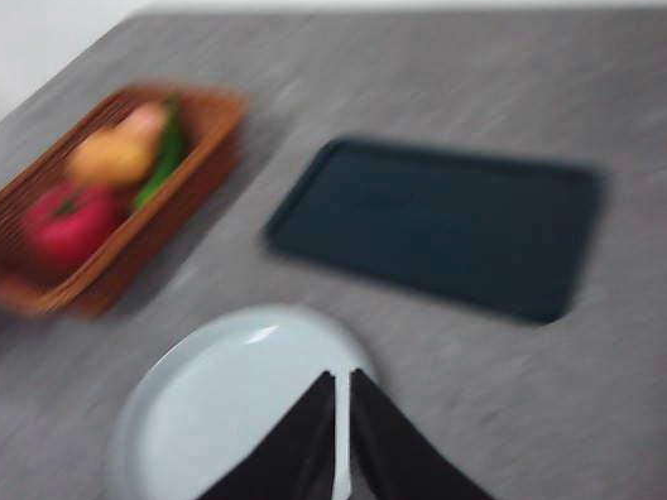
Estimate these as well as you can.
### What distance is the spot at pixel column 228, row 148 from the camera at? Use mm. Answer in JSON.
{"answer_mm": 567}

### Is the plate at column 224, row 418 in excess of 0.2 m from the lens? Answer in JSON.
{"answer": true}

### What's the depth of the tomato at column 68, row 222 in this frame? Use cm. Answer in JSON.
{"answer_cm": 51.1}

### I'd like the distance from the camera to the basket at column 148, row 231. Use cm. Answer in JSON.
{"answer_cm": 51.6}

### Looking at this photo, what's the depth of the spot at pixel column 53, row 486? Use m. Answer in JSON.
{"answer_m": 0.417}

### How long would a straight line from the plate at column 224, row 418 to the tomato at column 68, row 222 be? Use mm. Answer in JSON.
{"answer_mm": 236}

